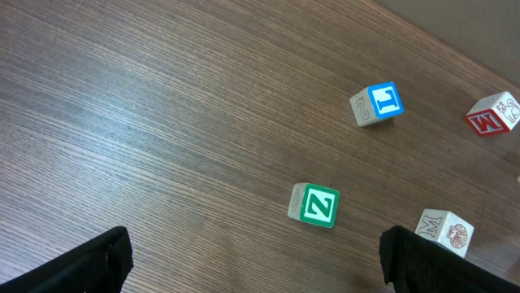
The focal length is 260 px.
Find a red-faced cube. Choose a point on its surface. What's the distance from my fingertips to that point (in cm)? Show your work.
Where the fingertips would meet: pixel (258, 240), depth: about 9.5 cm
Red-faced cube: pixel (491, 117), depth: about 26.7 cm
Forward = object depth - fingertip depth = 26.7 - 9.5 = 17.2 cm
Right of the fingertips: about 23.7 cm
Down from the fingertips: about -6.4 cm
Distance = sqrt(forward^2 + right^2 + down^2) = sqrt(17.2^2 + 23.7^2 + (-6.4)^2) = 30.0 cm
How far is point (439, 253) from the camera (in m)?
0.072
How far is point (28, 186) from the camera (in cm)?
20.1
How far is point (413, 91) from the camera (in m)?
0.285
